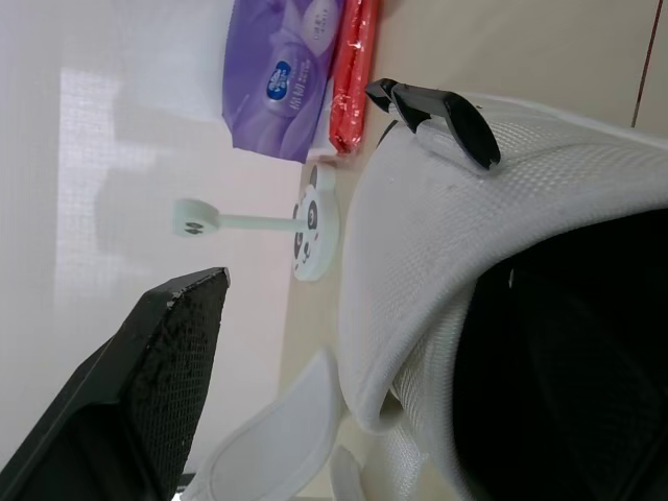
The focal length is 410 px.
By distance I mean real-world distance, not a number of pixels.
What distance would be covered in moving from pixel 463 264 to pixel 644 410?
0.111 feet

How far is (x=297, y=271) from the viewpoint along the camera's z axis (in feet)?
1.26

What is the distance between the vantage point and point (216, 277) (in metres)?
0.09

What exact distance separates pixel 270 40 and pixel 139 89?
122 mm

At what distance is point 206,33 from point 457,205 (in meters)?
0.30

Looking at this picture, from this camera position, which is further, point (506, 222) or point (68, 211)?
point (68, 211)

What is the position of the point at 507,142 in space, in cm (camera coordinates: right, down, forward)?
(3.5, -2.2, 8.2)

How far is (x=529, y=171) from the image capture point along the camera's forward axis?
0.07 m

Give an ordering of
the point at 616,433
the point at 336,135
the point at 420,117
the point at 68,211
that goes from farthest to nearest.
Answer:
the point at 68,211, the point at 336,135, the point at 420,117, the point at 616,433

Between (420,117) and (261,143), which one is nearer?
(420,117)

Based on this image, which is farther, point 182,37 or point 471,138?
point 182,37

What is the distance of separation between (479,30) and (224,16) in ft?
0.69

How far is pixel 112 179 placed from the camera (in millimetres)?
527

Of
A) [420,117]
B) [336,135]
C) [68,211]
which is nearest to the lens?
[420,117]

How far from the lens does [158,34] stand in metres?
0.30

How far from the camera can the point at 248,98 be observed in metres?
0.29

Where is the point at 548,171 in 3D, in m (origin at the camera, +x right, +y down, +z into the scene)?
(0.037, -0.014, 0.069)

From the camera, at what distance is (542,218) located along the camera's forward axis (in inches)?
2.50

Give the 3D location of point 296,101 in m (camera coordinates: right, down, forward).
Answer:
(-0.027, -0.108, 0.294)

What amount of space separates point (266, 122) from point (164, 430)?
0.27 metres

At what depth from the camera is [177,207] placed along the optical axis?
0.33 m

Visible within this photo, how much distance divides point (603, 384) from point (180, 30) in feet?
1.10

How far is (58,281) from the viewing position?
0.55 m
